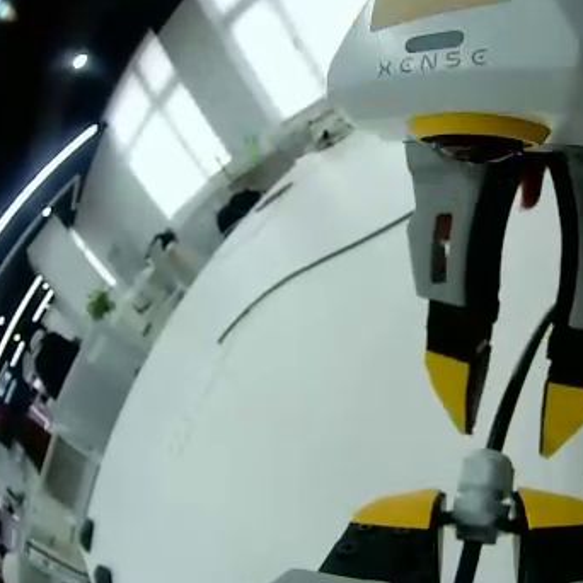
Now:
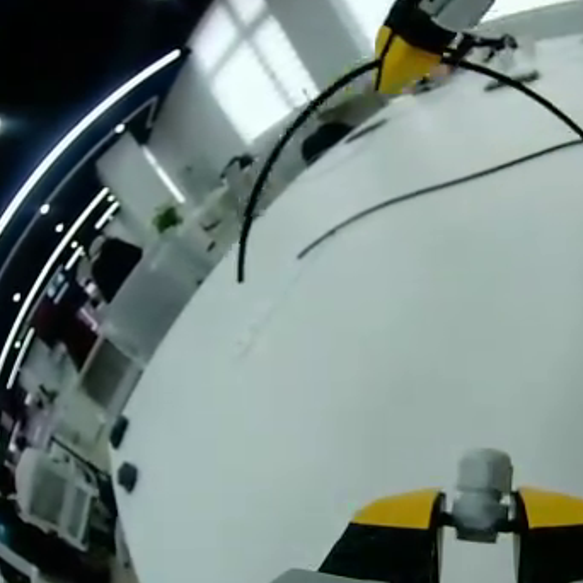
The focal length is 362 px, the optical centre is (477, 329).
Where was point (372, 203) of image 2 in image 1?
[282, 275]
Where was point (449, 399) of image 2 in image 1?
[369, 471]
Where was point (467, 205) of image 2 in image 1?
[368, 266]
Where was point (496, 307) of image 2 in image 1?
[402, 371]
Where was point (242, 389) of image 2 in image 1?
[189, 481]
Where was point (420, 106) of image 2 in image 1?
[325, 163]
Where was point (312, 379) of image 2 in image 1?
[247, 465]
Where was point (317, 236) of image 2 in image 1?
[236, 315]
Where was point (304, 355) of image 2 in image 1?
[236, 442]
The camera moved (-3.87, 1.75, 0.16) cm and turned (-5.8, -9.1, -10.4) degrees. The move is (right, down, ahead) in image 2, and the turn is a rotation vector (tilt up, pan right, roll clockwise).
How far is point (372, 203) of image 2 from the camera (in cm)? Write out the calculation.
In image 1: (282, 275)
Lens distortion: too large to triangulate
Estimated depth ~ 62.8 cm
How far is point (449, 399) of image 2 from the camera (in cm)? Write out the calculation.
In image 1: (369, 471)
Lens distortion: too large to triangulate
Estimated depth ~ 29.9 cm
